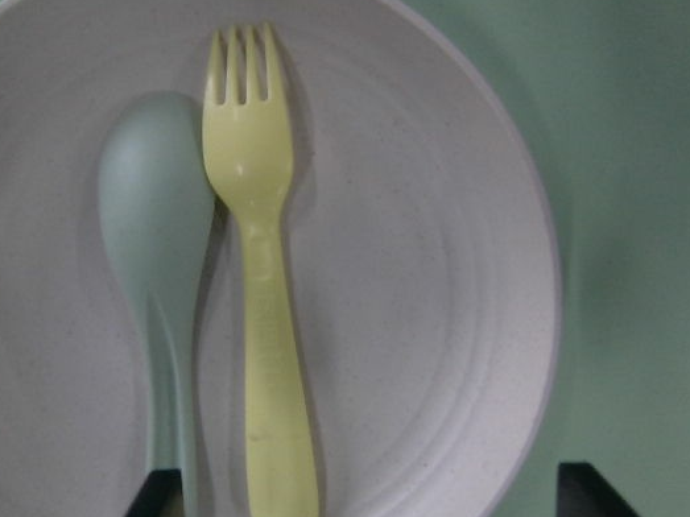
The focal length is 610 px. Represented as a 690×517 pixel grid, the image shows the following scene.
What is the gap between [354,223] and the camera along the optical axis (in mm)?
188

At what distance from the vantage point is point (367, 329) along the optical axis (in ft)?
0.631

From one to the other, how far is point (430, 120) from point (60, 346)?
0.134 metres

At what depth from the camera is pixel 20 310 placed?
188 millimetres

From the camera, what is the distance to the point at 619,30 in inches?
7.28

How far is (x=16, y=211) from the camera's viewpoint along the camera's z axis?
0.599ft

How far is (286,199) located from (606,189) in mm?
98

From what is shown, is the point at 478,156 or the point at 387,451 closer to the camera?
the point at 478,156

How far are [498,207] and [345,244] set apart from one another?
1.83 inches

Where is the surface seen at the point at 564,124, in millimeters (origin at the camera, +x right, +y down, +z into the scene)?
(66, -41, 188)

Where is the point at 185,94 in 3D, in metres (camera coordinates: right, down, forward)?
(-0.048, -0.049, 0.181)

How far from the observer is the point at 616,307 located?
7.72 inches

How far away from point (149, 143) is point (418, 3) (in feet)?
0.293

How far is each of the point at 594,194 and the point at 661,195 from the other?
20mm

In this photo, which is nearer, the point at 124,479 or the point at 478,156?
the point at 478,156

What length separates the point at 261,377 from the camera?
7.29 inches

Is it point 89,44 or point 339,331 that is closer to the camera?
point 89,44

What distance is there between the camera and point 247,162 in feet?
0.564

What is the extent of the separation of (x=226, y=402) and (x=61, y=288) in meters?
0.063

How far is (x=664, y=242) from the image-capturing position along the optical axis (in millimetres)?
193

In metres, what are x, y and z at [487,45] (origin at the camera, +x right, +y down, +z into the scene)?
(0.043, -0.064, 0.185)
